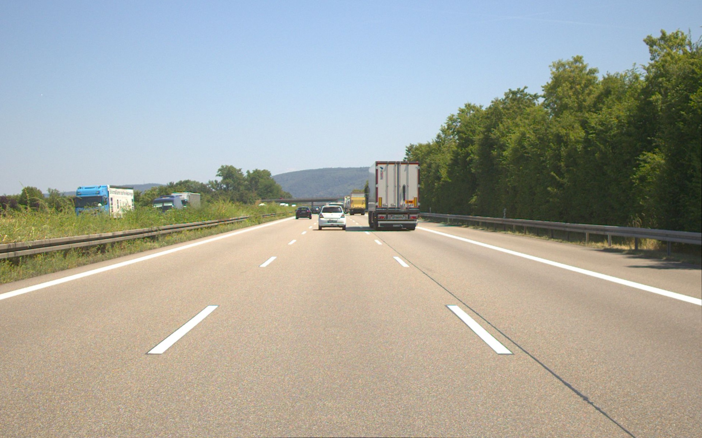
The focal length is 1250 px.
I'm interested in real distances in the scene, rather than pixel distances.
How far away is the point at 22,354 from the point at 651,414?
6545 mm

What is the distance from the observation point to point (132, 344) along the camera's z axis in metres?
13.6

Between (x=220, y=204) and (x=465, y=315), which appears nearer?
(x=465, y=315)

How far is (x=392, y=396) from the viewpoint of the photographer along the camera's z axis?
32.7ft

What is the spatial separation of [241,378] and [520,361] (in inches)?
113

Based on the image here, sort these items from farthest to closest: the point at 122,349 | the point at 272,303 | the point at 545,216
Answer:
1. the point at 545,216
2. the point at 272,303
3. the point at 122,349

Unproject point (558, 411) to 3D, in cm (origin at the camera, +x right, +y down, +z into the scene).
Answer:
(155, 144, 922)

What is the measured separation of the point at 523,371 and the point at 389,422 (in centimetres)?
302

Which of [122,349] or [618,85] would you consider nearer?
[122,349]

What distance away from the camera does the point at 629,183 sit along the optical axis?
52.3 metres

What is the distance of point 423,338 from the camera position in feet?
46.9

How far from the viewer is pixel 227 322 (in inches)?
634

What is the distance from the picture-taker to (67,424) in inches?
342

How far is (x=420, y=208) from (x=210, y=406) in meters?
62.7

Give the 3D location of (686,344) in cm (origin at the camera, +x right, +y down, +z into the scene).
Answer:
(370, 142, 1374)

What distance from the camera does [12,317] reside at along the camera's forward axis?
55.6ft

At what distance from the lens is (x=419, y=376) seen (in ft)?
36.3

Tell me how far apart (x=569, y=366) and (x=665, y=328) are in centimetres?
411

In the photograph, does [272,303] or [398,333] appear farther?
[272,303]

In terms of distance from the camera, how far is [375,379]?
10761 mm

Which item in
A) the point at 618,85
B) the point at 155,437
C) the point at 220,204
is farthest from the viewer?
the point at 220,204

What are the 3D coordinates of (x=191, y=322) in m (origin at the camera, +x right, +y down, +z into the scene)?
(-2.00, 1.37, 15.95)

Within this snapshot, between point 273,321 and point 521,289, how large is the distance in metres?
7.56
